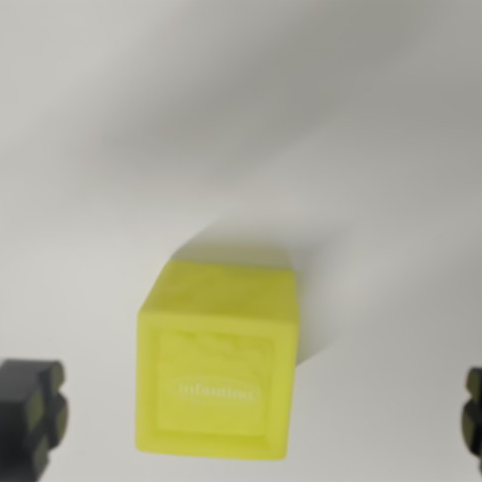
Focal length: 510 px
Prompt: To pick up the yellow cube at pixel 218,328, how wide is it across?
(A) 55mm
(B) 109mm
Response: (A)

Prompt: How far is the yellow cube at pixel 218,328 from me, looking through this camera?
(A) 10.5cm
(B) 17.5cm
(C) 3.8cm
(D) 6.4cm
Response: (B)

